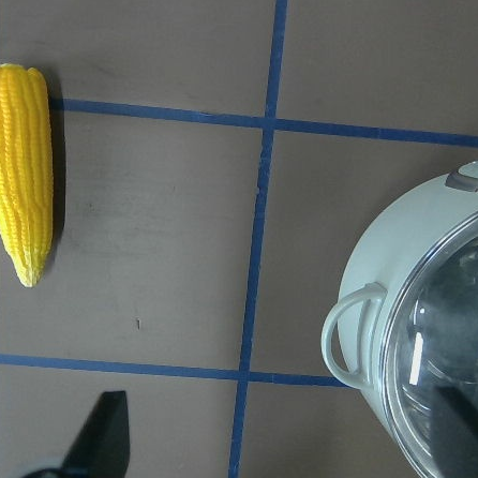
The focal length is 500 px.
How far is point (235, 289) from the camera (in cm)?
46.1
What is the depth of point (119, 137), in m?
0.435
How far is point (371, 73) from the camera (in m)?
0.430
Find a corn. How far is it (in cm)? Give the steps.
Location: (13, 94)
Edges: (10, 65), (32, 286)
Apparent size = √((32 - 10)² + (286 - 65)²) = 222 px
True size ≈ 18.4 cm
Distance from the camera = focal length × true size / apparent size = 500 × 18.4 / 222 = 41.4 cm
